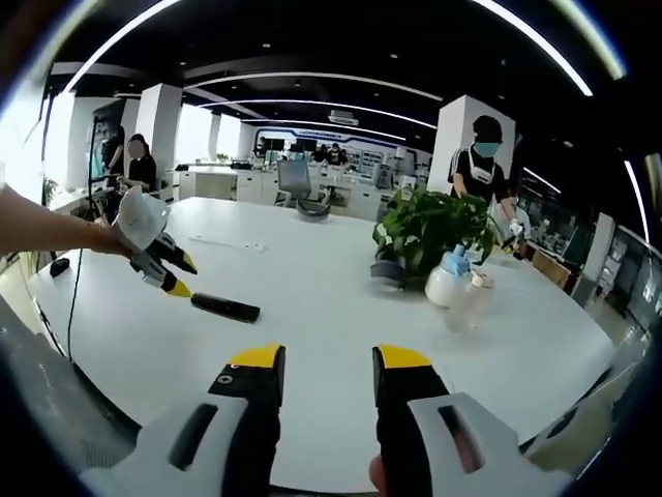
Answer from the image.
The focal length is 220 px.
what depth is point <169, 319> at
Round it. That's 33 cm.
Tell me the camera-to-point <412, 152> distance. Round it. 449 cm, roughly.
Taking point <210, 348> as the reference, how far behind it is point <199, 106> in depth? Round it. About 317 cm further away.
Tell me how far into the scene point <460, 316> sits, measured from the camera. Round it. Roughly 41 cm.
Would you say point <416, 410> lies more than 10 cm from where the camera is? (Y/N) N
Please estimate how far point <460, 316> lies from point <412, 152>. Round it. About 500 cm apart.
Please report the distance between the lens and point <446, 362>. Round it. That's 33 cm.
